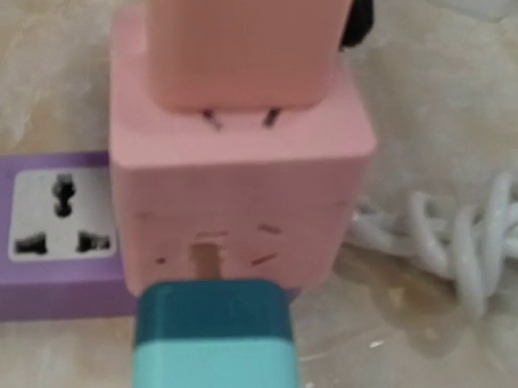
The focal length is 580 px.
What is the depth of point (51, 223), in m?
0.18
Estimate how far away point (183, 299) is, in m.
0.10
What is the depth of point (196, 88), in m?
0.12
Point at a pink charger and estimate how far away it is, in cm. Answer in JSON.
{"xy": [257, 184], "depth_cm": 12.7}
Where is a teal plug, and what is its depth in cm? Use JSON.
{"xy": [215, 358], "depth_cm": 8.7}
